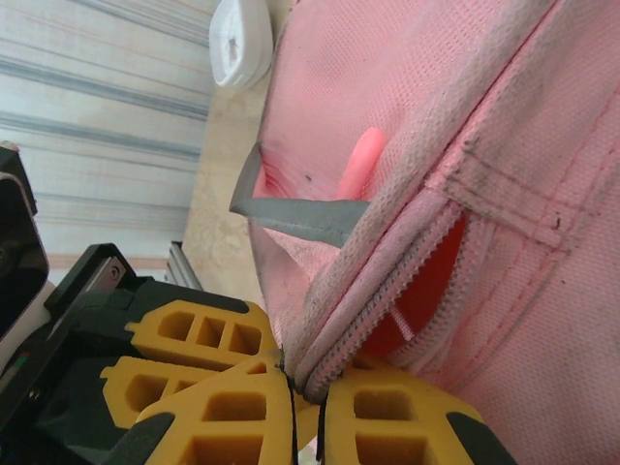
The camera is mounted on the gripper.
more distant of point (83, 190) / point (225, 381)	point (83, 190)
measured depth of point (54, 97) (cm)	54.4
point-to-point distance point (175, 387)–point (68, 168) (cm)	60.3
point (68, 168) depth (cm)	59.2
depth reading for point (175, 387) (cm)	11.2
